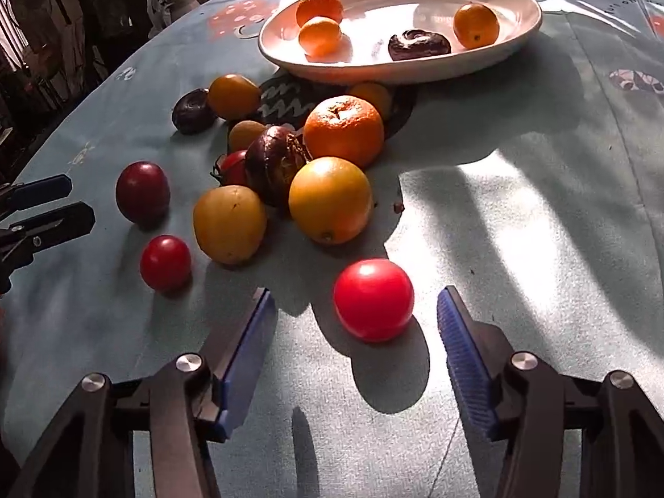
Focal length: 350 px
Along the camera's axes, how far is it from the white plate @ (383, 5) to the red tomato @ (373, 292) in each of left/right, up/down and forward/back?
Left 0.9 inches / down 10.1 inches / back 9.1 inches.

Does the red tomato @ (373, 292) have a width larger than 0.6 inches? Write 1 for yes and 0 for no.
1

